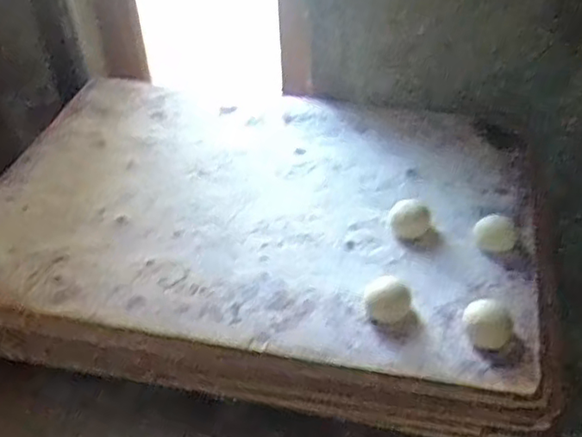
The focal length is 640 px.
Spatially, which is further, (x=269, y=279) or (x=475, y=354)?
(x=269, y=279)

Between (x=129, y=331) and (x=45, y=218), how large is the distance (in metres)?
0.195

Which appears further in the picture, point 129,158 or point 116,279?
point 129,158

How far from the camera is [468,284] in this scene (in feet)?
1.998

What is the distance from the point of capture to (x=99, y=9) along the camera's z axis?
973mm

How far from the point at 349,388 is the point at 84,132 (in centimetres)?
50.2

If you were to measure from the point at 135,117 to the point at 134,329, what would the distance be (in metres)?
0.378

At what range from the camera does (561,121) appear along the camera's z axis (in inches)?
34.92

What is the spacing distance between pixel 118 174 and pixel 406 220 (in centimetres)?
35.0

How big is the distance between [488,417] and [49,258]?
0.454m

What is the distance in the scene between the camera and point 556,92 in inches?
33.10

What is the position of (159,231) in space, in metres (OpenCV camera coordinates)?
(-0.141, 0.014, 0.694)

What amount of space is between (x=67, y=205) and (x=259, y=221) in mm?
224

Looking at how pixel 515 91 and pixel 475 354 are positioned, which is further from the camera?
pixel 515 91

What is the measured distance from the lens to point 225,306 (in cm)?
60.4

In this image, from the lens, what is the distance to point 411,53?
0.811 m

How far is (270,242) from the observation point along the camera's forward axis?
2.173 feet

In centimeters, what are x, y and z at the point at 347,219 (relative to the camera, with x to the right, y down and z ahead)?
(6.1, 0.1, 68.9)

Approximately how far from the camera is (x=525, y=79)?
2.703 ft

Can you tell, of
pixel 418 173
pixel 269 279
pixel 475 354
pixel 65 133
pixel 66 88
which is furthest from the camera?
pixel 66 88

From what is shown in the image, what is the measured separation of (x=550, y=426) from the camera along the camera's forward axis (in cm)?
54.5

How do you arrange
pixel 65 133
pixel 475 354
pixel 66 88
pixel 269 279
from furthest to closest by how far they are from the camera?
pixel 66 88 → pixel 65 133 → pixel 269 279 → pixel 475 354

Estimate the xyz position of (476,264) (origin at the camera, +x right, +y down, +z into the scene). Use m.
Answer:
(0.185, 0.046, 0.630)
